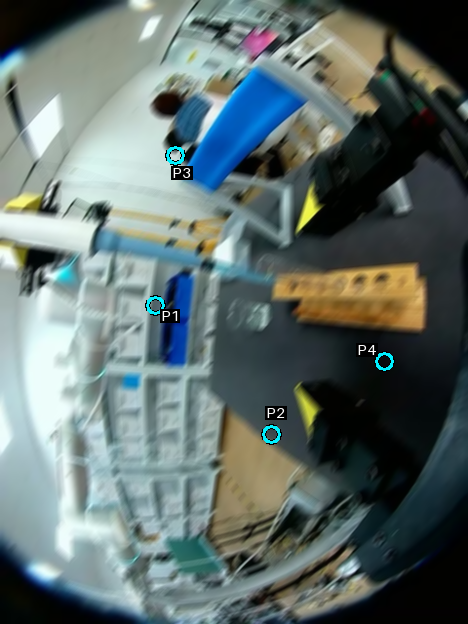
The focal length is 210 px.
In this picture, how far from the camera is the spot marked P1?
approx. 231.5 cm

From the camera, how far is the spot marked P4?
approx. 22.7 cm

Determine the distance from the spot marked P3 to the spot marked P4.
approx. 325.2 cm

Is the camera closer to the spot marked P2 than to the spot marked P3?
yep

